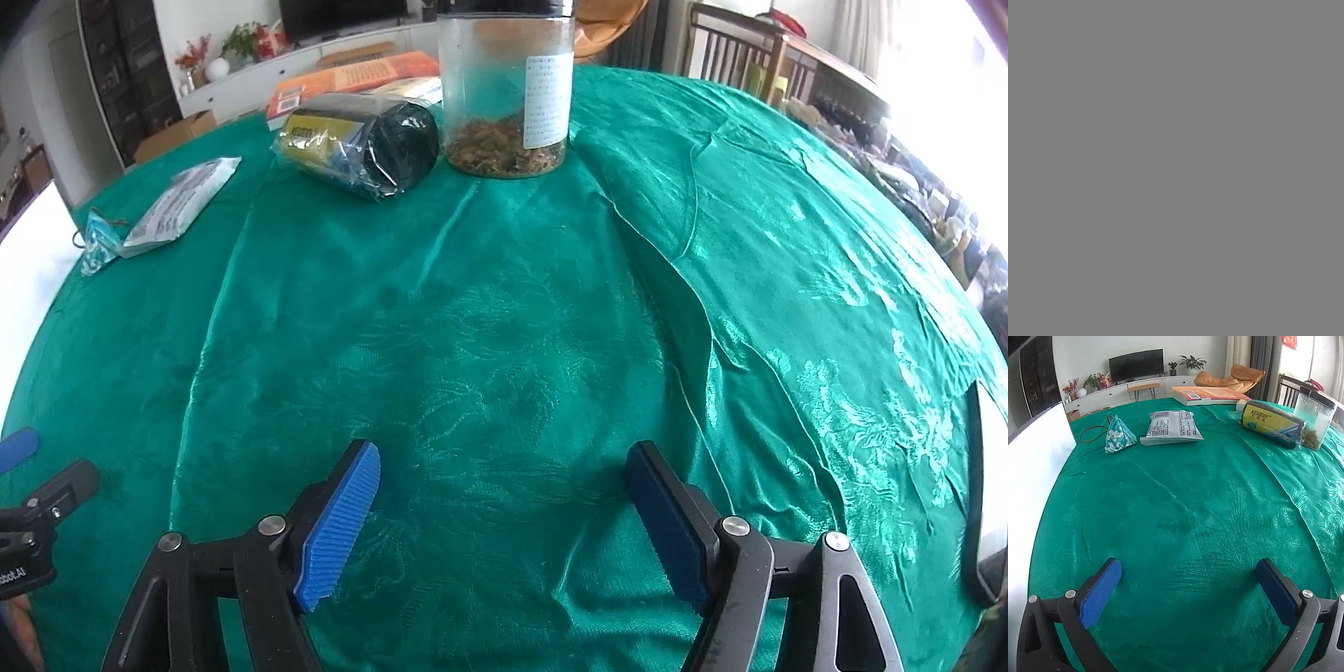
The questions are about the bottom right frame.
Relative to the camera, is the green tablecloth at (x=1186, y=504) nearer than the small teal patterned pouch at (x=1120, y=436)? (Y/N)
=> Y
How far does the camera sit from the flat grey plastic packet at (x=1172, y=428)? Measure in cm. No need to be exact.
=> ~22 cm
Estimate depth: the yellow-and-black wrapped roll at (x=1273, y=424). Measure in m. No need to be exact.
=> ~0.20 m
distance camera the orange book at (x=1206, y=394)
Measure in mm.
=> ~351 mm
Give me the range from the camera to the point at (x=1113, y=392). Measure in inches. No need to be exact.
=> ~78 in
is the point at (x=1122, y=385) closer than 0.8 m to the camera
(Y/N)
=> N
